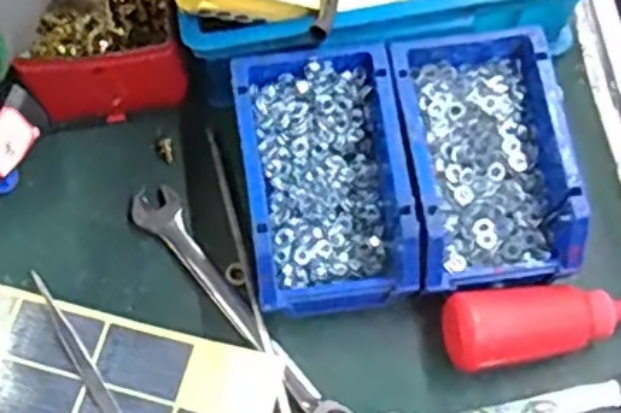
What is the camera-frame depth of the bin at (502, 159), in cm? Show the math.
Edge pixels: (472, 34), (507, 286)
Real size across the line of sight ~ 16.8 cm
Size in pixels = sqrt((507 - 472)**2 + (286 - 34)**2) = 254 px
Focal length ~ 830 px
Depth = focal length * real size / size in pixels = 830 * 16.8 / 254 = 54.9 cm
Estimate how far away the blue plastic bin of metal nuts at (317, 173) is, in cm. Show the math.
Edge pixels: (310, 50), (344, 311)
Real size across the line of sight ~ 17.3 cm
Size in pixels = sqrt((344 - 310)**2 + (311 - 50)**2) = 263 px
Depth = focal length * real size / size in pixels = 830 * 17.3 / 263 = 54.6 cm
